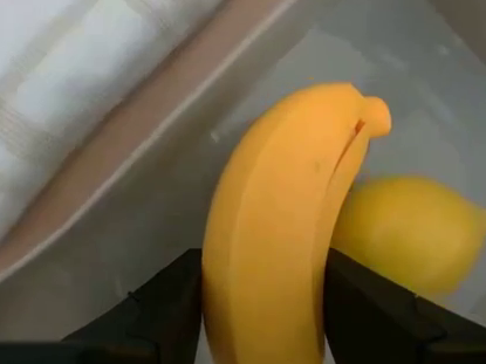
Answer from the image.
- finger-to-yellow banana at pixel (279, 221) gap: 3.5 cm
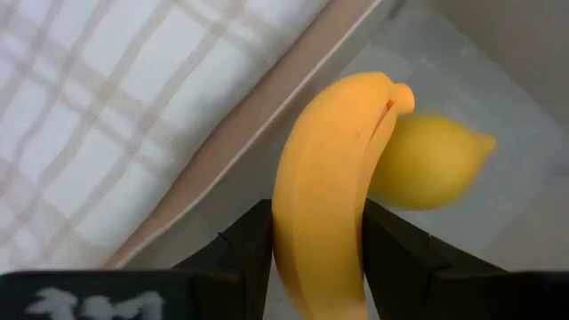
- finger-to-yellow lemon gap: 4.5 cm
